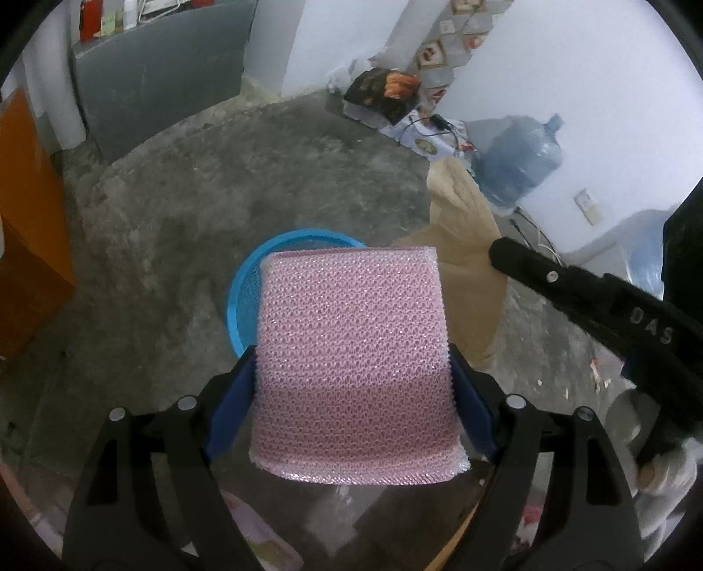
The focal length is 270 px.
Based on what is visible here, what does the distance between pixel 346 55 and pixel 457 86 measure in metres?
0.490

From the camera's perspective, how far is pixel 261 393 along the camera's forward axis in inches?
3.80

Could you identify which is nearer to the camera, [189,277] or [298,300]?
[298,300]

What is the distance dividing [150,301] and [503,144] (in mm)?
1222

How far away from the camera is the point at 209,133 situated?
2.200 ft

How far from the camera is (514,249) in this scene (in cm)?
11.7

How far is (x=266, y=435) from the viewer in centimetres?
8.9

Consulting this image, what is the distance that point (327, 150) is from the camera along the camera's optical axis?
2.578ft

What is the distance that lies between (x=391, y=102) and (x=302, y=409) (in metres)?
0.923

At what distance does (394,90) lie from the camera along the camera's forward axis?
727 mm

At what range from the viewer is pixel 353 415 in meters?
0.091

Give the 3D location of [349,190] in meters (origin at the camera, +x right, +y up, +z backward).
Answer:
(-0.012, 0.256, -0.745)

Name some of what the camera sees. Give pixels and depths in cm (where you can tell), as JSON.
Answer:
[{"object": "orange cabinet", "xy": [25, 228]}, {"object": "blue mesh trash basket", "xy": [246, 284]}, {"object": "large water jug", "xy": [518, 163]}, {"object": "pink bubble-wrap sheet", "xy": [351, 365], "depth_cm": 10.0}, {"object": "brown paper", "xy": [466, 246], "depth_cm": 14.8}, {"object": "grey cabinet", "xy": [162, 79]}]

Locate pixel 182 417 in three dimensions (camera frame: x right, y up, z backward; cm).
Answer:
(-5.3, -4.3, -6.3)

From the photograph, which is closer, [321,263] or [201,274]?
[321,263]

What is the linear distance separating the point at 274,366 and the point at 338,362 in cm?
2.5

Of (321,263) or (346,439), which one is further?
(321,263)

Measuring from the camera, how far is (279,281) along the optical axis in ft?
0.377
